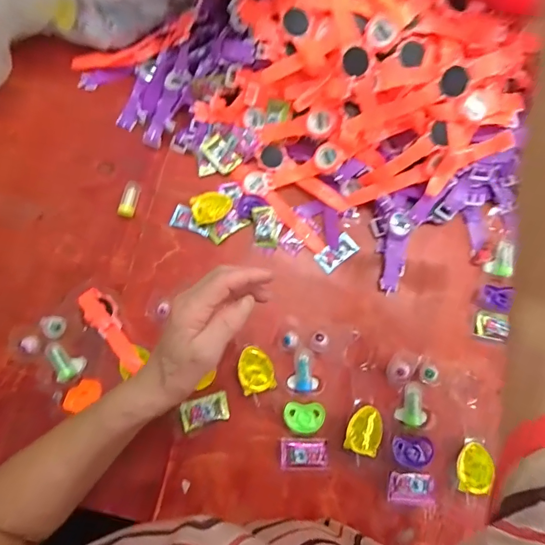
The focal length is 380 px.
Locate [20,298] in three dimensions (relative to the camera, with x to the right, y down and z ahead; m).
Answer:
(-0.314, 0.032, 0.475)

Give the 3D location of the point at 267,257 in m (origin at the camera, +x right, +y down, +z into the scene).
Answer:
(-0.007, -0.020, 0.497)

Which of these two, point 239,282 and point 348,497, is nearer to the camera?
point 239,282

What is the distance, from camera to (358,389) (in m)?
0.459

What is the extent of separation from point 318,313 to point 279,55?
320mm

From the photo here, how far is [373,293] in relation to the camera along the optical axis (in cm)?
49.2

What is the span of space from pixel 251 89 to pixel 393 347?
1.233 ft

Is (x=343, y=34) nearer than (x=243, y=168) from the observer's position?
Yes

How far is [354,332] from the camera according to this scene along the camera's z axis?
474mm

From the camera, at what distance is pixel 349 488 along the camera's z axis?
44.1 centimetres

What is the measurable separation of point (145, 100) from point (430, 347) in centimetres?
49.8

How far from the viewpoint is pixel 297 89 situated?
0.478 metres

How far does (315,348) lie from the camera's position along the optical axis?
0.456m

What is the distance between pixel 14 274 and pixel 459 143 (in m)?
0.578

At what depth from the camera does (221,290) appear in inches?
11.71

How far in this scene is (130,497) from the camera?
43.5 cm

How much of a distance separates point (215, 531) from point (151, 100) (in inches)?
20.05

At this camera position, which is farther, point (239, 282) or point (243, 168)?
point (243, 168)

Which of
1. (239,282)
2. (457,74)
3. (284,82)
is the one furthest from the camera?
(284,82)

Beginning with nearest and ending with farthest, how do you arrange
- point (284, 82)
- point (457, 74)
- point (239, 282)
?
1. point (239, 282)
2. point (457, 74)
3. point (284, 82)

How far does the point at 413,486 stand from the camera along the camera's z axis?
1.418ft

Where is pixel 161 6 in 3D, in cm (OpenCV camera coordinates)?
(-15.3, -36.6, 52.5)

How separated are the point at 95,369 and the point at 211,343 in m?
0.258
